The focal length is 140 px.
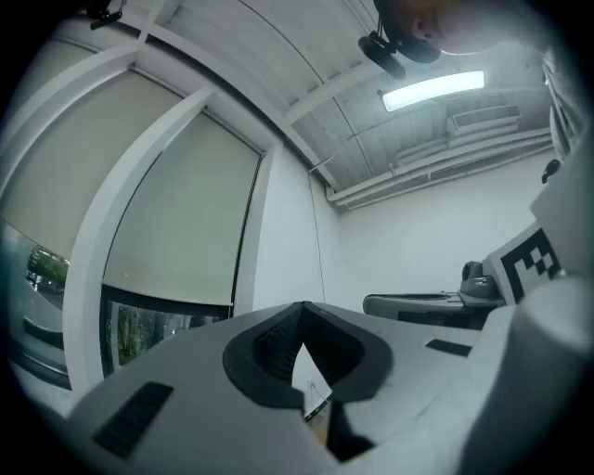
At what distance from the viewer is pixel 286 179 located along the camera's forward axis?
123.3 centimetres

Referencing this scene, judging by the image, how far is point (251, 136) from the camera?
3.702 feet

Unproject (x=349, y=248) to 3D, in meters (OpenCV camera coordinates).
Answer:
(0.727, 0.170, 1.919)

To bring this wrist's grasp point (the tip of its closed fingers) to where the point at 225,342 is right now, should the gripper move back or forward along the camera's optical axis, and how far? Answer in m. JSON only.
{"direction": "back", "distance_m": 0.057}

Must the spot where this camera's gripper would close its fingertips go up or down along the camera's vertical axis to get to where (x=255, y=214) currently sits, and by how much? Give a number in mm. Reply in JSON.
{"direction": "up", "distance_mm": 207}

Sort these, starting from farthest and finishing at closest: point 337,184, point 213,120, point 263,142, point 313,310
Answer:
point 337,184 → point 263,142 → point 213,120 → point 313,310

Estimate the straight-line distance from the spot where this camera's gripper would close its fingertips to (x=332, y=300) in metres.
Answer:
1.46

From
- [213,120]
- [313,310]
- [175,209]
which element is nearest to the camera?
[313,310]

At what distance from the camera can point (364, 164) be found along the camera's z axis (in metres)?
1.68

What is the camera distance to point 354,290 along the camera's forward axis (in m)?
1.66

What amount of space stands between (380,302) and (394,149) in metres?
2.08

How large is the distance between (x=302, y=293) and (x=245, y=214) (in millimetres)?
744

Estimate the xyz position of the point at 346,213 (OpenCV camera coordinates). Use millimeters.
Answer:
(765, -356, 2136)

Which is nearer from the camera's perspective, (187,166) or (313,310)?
(313,310)

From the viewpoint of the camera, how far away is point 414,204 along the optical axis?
1.53m

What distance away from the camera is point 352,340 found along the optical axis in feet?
0.20

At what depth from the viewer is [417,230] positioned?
1.44 meters

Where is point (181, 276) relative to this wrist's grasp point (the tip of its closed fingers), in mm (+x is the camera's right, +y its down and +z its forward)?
(-619, 160, 484)

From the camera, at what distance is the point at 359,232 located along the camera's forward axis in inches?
74.97

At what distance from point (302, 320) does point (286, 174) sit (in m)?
1.32

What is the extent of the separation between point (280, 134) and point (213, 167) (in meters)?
0.86

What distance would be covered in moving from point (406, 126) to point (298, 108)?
4.046 feet

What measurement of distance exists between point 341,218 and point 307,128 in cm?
137.3

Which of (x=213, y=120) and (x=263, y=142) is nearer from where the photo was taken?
(x=213, y=120)

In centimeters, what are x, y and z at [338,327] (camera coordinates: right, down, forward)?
(2.3, 5.2, 7.0)

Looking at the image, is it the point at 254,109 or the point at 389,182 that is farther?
the point at 389,182

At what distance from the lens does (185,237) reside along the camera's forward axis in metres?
0.65
